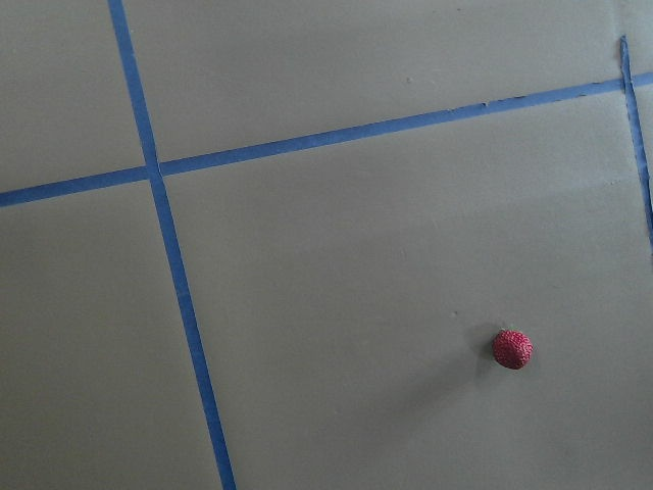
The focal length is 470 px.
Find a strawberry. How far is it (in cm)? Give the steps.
Pixel: (512, 349)
Opposite edges: (507, 368), (516, 331)
Apparent size = √((516 − 507)² + (368 − 331)²) = 38 px
Physical size ≈ 3.0 cm
Distance from the camera = focal length × physical size / apparent size = 470 × 3.0 / 38 = 37.1 cm
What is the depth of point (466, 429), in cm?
39.2
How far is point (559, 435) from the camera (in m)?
0.405
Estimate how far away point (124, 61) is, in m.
0.342
